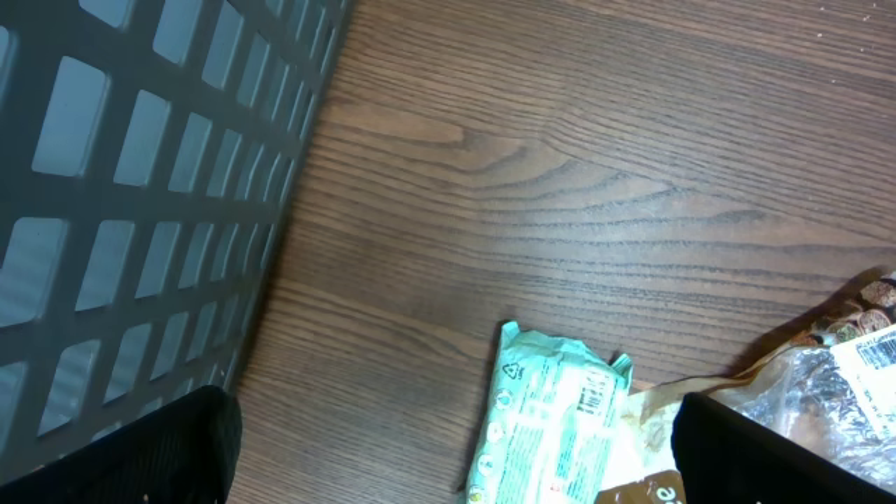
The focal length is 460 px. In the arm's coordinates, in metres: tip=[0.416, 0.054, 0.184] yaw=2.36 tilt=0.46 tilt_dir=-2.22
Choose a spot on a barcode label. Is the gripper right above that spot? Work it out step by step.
Barcode label: pixel (872, 349)
Spot straight below the gripper: (467, 308)
Offset right in the image ~ 0.211 m
Offset up in the image ~ -0.013 m
Image right, in the arm's axes = (cos(yaw), sin(yaw)) = (cos(2.36), sin(2.36)) = (-0.710, 0.704)
Image up, in the arm's axes = (-sin(yaw), cos(yaw)) = (-0.704, -0.710)
Move = offset right * image right + offset up * image up = 0.211 * (-0.710, 0.704) + (-0.013) * (-0.704, -0.710) = (-0.141, 0.158) m
Goal = tip + move = (0.416, 0.054) + (-0.141, 0.158) = (0.275, 0.212) m
Length of the move = sqrt((-0.141)**2 + 0.158**2) = 0.212 m
Lined up (within 0.02 m)? 0.212 >= 0.02, so no
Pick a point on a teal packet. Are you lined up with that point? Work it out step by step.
Teal packet: pixel (557, 394)
Spot straight below the gripper: (467, 308)
Offset right in the image ~ 0.053 m
Offset up in the image ~ -0.045 m
Image right, in the arm's axes = (cos(yaw), sin(yaw)) = (cos(2.36), sin(2.36)) = (-0.710, 0.704)
Image up, in the arm's axes = (-sin(yaw), cos(yaw)) = (-0.704, -0.710)
Move = offset right * image right + offset up * image up = 0.053 * (-0.710, 0.704) + (-0.045) * (-0.704, -0.710) = (-0.006, 0.069) m
Goal = tip + move = (0.416, 0.054) + (-0.006, 0.069) = (0.410, 0.123) m
Length of the move = sqrt((-0.006)**2 + 0.069**2) = 0.069 m
Lined up (within 0.02 m)? 0.069 >= 0.02, so no
